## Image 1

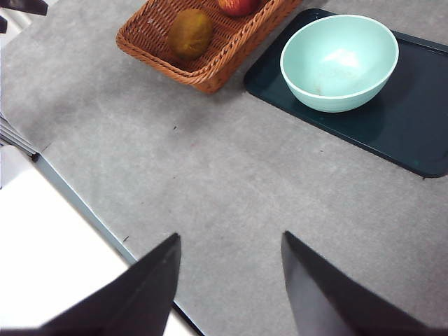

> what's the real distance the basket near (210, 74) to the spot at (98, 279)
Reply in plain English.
About 271 millimeters, straight-line.
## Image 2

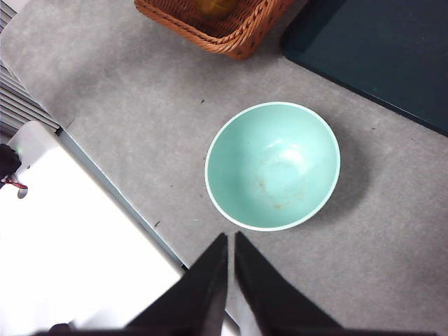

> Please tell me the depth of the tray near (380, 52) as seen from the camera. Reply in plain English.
Maybe 329 millimeters.
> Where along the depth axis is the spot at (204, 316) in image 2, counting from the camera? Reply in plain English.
About 73 millimeters from the camera.
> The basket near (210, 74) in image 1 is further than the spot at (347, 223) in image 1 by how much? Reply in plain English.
That's about 62 millimeters.
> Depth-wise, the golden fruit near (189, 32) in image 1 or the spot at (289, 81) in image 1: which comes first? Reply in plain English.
the spot at (289, 81) in image 1
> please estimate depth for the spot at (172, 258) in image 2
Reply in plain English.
About 342 millimeters.
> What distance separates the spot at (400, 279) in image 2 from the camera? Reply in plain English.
It's roughly 262 millimeters from the lens.
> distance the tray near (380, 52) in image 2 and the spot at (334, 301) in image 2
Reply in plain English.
Around 251 millimeters.
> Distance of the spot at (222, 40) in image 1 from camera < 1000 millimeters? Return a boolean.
True
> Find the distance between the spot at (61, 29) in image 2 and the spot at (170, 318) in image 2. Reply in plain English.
My estimate is 621 millimeters.
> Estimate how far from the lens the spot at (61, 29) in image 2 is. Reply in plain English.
Close to 552 millimeters.
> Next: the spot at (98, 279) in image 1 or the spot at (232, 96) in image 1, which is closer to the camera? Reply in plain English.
The spot at (98, 279) in image 1 is closer to the camera.
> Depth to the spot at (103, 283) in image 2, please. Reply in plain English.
Roughly 356 millimeters from the viewpoint.
